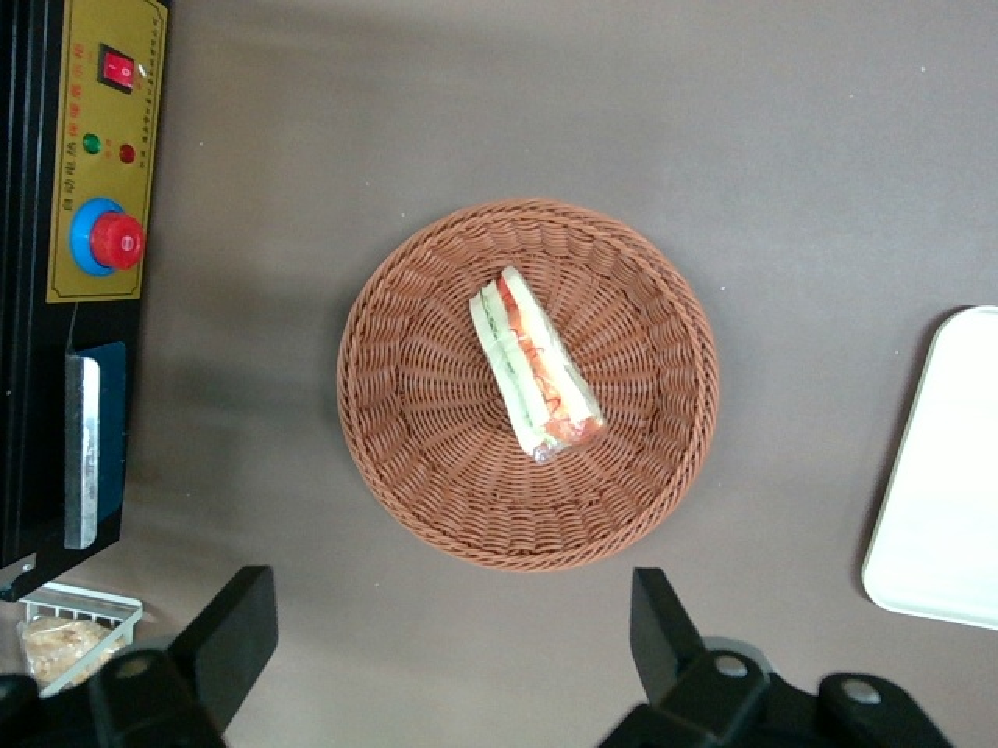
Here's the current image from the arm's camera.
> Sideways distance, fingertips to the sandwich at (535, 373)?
Close to 3.6 centimetres to the right.
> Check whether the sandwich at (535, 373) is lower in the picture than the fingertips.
No.
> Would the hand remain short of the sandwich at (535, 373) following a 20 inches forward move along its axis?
no
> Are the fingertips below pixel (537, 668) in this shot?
No.
